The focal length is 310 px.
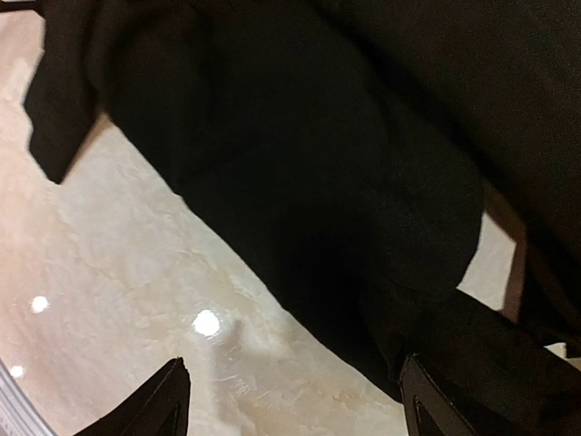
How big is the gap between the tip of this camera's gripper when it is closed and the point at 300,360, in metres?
0.077

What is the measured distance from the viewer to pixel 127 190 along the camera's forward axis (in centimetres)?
18.0

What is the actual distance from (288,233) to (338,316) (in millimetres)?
46

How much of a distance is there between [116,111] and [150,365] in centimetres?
16.2

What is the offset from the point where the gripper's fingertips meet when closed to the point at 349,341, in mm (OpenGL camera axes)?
(27, -8, -48)

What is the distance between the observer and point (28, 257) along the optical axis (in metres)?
0.196

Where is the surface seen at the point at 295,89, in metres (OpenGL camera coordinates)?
(0.002, 0.061, -0.139)

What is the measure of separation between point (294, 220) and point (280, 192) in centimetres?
1.4

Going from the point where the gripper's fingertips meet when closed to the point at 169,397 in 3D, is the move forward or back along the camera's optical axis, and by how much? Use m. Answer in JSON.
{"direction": "back", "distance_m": 0.017}

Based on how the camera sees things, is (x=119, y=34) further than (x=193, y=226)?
No

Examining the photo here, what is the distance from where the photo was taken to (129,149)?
0.590ft

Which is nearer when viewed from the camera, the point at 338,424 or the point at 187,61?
the point at 187,61

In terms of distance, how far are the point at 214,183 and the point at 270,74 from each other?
6.0cm

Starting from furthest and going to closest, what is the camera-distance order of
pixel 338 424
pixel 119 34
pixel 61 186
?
pixel 61 186 > pixel 338 424 > pixel 119 34

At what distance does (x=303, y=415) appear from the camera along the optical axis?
16.5 centimetres

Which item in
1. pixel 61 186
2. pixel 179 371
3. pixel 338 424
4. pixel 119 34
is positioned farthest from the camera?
pixel 61 186

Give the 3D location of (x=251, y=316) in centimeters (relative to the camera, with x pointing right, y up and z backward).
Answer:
(-2.3, -5.6, -16.9)

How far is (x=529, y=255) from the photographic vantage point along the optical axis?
14.3 centimetres

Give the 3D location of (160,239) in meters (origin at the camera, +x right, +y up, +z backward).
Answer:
(-0.080, -0.013, -0.176)

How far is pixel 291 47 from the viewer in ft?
0.451

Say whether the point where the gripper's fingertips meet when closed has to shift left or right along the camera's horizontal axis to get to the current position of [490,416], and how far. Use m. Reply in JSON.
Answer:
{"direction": "right", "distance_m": 0.045}

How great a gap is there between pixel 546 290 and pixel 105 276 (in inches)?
10.95

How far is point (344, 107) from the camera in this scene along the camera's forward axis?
0.450ft

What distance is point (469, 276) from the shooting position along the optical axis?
0.151 metres

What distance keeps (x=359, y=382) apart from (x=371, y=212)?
10.2 cm

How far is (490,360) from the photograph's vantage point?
13.9 centimetres

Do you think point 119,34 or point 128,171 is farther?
point 128,171
